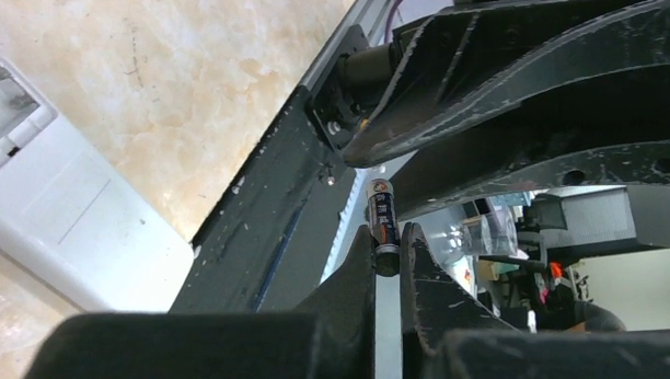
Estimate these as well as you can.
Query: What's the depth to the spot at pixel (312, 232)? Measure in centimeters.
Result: That's 40.1 centimeters.
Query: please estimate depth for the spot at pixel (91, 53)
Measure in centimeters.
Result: That's 25.1 centimeters.
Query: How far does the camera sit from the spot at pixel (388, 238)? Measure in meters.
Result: About 0.136 meters from the camera.
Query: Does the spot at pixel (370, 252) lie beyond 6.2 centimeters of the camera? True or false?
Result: True
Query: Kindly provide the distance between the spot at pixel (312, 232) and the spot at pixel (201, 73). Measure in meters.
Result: Best guess: 0.154 meters.
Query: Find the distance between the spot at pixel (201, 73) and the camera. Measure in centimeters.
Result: It's 32.3 centimeters away.
